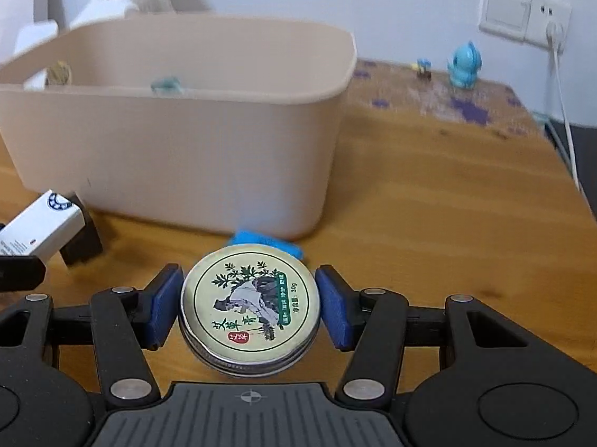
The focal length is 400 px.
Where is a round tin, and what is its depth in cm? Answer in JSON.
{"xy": [251, 302], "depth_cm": 12.3}
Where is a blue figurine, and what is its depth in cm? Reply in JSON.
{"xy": [465, 64], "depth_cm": 51.8}
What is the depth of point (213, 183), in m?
0.249
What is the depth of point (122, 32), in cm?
40.6
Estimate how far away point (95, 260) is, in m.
0.271
